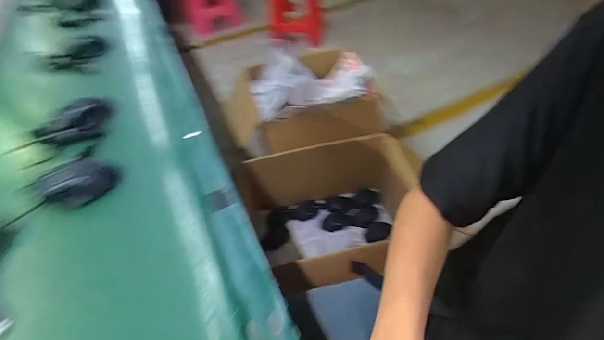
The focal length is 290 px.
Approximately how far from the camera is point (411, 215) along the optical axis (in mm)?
344

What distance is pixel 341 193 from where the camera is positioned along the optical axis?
1.146 metres

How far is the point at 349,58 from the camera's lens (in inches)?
47.47

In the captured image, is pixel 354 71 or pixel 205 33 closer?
pixel 354 71

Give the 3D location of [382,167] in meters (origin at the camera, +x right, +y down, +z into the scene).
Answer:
(0.293, -0.010, 1.059)

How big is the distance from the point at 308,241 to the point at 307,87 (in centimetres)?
64.0

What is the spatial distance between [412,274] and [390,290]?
0.032 meters

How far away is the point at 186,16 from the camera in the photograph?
7.676 ft

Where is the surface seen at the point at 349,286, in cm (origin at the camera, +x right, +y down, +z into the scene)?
(8.7, 21.4, 53.4)

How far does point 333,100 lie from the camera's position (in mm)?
980

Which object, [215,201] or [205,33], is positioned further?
[205,33]

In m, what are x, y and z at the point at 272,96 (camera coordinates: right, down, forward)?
(-0.118, -0.295, 1.158)

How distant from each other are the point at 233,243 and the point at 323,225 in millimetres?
746

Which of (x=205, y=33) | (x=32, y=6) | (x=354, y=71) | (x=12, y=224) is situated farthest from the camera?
(x=205, y=33)

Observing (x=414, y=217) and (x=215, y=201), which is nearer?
(x=414, y=217)

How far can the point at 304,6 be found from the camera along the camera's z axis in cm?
213.4

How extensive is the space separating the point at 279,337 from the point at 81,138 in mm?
492

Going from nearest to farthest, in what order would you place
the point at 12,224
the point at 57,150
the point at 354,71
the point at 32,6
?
the point at 12,224 → the point at 57,150 → the point at 32,6 → the point at 354,71

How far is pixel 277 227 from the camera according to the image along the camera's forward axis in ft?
3.495

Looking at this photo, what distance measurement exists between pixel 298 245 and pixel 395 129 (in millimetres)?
828

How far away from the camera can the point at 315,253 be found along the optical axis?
1047 millimetres

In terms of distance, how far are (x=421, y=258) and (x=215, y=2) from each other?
2.395 m

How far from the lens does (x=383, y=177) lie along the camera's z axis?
3.618ft
